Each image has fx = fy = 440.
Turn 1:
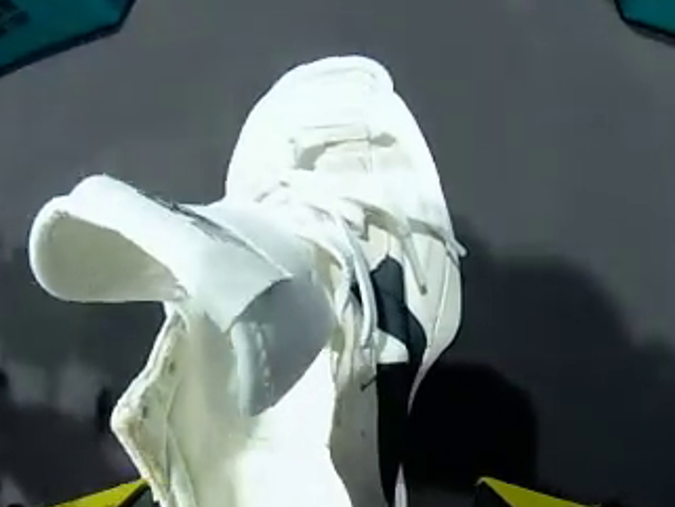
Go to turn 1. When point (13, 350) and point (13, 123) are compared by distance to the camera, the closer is point (13, 350).
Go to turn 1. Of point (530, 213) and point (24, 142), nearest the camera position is point (530, 213).
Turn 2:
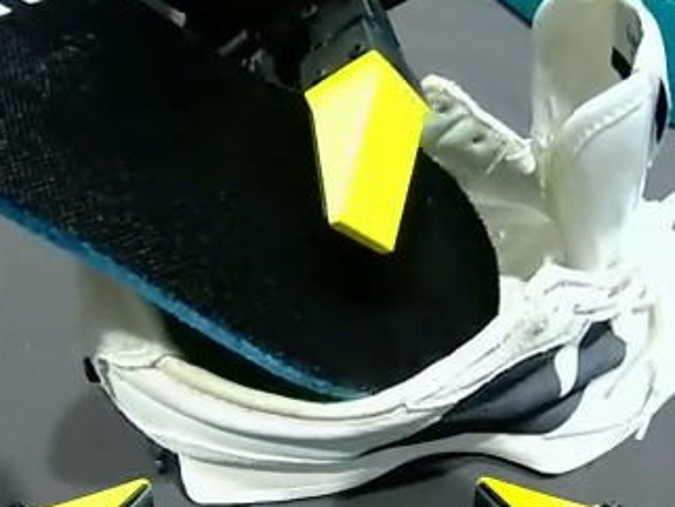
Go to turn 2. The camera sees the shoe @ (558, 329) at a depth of 102 millimetres.
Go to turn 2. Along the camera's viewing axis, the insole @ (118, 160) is 65 millimetres out.
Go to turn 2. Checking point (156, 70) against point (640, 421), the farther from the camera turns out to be point (640, 421).
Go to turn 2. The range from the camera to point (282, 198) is 87 millimetres.
